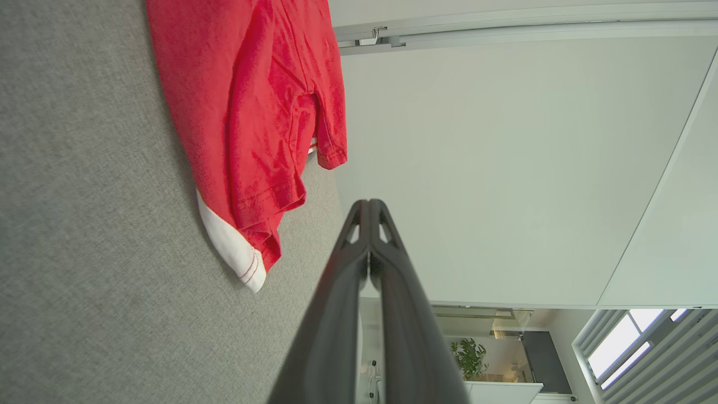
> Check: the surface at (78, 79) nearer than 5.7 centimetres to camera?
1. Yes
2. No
2
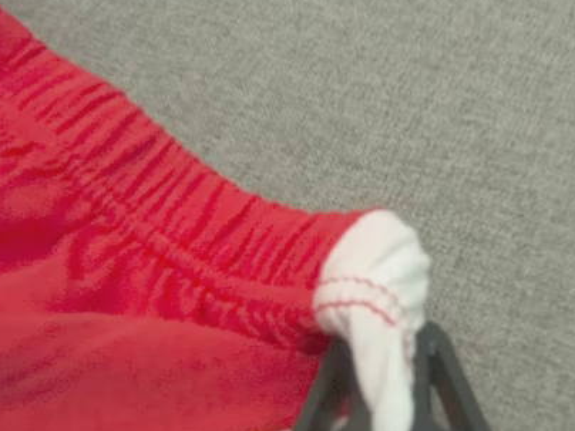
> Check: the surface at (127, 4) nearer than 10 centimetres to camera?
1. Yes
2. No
2
